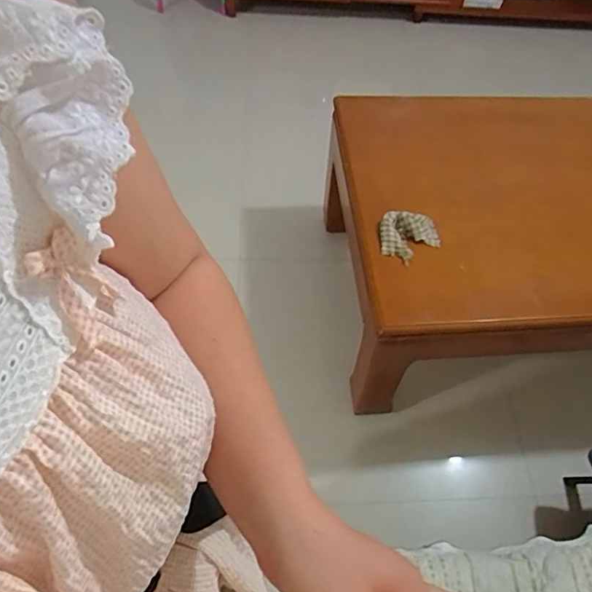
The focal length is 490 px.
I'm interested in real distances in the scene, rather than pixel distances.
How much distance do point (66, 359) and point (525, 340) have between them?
3.652 ft

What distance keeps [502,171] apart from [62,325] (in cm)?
126.6

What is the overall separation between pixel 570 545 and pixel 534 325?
0.425 m

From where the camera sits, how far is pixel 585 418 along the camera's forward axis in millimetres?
1586

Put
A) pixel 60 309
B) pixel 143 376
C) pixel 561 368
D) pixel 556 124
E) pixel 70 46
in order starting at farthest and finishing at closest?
pixel 561 368, pixel 556 124, pixel 143 376, pixel 60 309, pixel 70 46

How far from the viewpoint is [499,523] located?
124.3 cm

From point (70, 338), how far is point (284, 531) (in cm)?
14.6

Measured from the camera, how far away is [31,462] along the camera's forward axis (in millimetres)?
194

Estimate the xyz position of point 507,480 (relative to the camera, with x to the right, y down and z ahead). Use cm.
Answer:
(58.4, 50.7, 130.6)

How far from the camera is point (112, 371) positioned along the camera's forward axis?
0.733 ft

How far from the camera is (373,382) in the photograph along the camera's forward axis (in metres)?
1.270

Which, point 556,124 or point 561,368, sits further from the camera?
point 561,368

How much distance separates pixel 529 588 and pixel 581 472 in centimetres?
60.2

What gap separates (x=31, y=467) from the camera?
0.195 meters

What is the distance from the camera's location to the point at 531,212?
1.187 m

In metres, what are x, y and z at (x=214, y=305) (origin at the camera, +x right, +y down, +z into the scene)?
(-0.056, 0.007, 0.342)

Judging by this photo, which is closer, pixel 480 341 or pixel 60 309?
pixel 60 309

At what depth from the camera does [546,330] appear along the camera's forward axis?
107.7 cm

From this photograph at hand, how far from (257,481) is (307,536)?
1.64 inches

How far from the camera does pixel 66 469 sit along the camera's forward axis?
20.1 centimetres

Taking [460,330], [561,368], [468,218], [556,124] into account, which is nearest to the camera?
[460,330]

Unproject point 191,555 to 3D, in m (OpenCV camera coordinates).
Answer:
(-0.074, 0.184, 0.345)

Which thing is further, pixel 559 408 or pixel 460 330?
pixel 559 408
